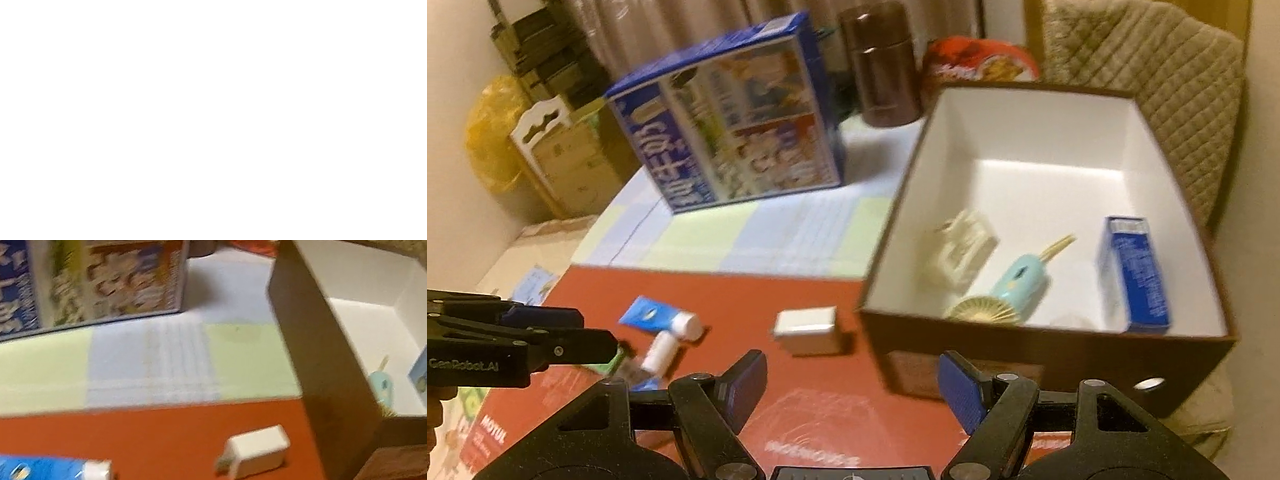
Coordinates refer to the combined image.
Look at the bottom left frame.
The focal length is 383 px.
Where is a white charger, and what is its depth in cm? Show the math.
Position in the image: (255, 451)
Edge pixels: (215, 463), (289, 443)
Apparent size = √((289 - 215)² + (463 - 443)²) = 77 px
Real size ≈ 7.0 cm
Depth = focal length × real size / apparent size = 383 × 7.0 / 77 = 34.8 cm
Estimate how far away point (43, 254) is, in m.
0.353
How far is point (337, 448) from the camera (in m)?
0.350
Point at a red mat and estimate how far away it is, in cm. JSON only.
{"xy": [177, 442], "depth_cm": 37.7}
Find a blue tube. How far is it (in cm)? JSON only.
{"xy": [34, 473], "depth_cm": 31.7}
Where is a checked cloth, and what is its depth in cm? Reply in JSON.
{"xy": [126, 365], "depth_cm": 42.8}
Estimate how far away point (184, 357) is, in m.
0.451
